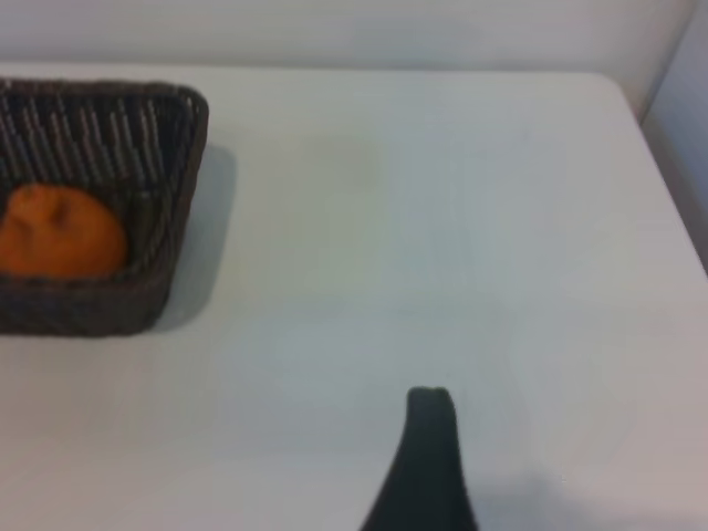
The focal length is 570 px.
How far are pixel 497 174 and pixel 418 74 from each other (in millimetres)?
180

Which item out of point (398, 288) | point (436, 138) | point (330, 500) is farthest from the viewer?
point (436, 138)

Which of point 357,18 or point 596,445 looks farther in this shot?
point 357,18

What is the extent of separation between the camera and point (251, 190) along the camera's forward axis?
19.79 inches

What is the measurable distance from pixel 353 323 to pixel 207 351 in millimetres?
104

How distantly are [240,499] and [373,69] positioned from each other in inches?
17.89

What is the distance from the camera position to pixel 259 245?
1.510 ft

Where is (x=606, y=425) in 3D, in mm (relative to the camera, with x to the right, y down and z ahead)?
(160, 111, 368)

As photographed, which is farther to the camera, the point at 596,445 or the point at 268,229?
the point at 268,229

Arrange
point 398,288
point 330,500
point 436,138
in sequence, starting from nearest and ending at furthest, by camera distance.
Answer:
point 330,500, point 398,288, point 436,138

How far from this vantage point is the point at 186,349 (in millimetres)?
396

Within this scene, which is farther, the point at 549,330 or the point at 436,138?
the point at 436,138

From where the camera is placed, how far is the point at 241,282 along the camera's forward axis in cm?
43.4

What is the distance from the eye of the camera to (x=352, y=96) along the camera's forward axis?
0.605 meters

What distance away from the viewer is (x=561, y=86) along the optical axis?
62.9 cm

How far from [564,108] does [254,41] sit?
330 millimetres

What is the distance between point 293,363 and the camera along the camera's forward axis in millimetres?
390

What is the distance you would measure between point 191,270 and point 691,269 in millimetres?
395

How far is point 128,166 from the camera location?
46.2cm

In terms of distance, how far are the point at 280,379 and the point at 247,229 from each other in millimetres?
143

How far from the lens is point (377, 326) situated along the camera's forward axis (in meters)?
0.411

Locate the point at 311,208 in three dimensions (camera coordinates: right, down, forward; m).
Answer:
(-0.040, -0.039, 0.489)

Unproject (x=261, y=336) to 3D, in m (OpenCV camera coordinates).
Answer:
(-0.068, 0.059, 0.403)
